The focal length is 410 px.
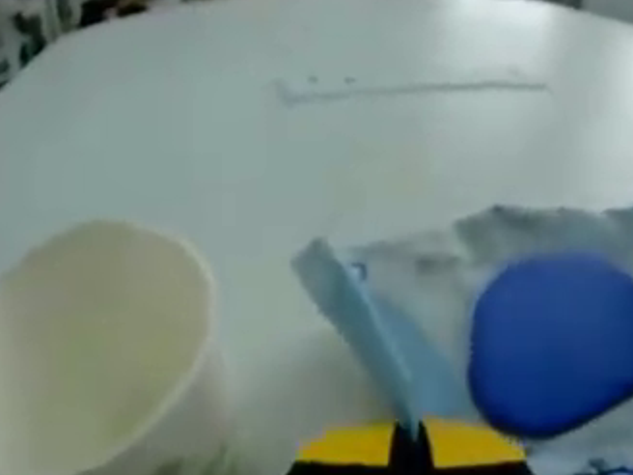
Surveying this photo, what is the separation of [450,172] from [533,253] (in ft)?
0.335

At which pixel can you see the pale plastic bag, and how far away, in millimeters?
(514, 242), 159 millimeters

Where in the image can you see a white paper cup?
(89, 373)

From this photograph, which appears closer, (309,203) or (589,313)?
(589,313)

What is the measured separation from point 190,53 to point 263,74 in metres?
0.150

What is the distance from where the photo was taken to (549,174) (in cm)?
24.6

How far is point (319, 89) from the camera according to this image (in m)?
0.345

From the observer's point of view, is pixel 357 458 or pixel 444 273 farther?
pixel 444 273

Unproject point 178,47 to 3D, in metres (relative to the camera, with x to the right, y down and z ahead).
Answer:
(-0.196, -0.250, 0.487)

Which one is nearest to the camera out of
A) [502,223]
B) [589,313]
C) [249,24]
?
[589,313]

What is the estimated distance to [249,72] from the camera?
38.9 centimetres

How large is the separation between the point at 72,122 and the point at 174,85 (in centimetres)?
11.2

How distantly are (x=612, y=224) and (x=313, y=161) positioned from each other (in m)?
0.182

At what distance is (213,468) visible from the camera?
0.302ft

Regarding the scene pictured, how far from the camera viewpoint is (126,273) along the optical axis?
0.095 m

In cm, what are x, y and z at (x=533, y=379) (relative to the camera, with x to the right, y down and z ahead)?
(7.5, 5.1, 12.4)

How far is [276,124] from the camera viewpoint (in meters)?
0.301

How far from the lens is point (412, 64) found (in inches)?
15.58

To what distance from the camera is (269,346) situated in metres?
0.163
